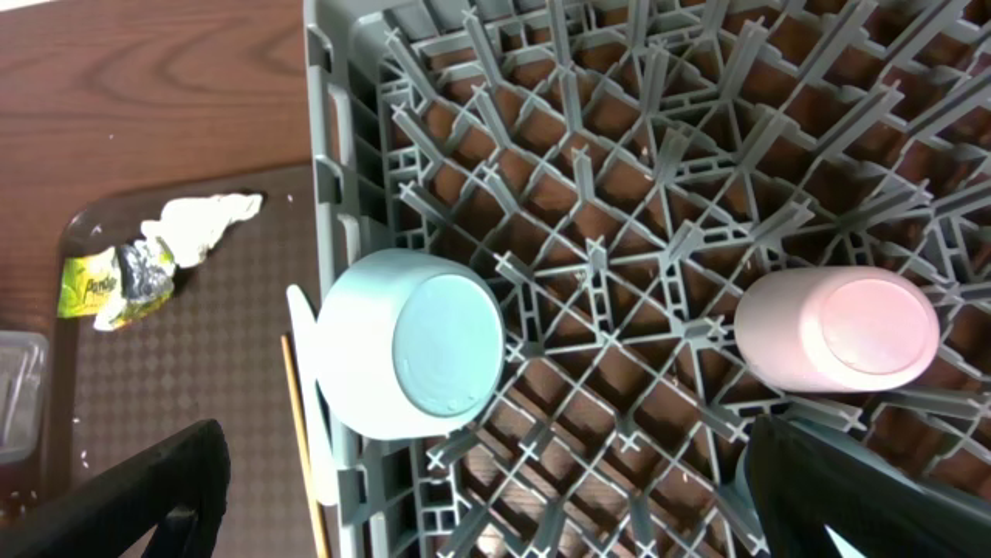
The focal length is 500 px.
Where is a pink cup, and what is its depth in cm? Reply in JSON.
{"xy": [838, 326], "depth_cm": 23.1}
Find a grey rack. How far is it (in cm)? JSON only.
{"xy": [635, 152], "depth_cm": 36.3}
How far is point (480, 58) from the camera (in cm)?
35.2
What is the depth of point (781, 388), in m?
0.305
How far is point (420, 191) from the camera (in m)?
0.315
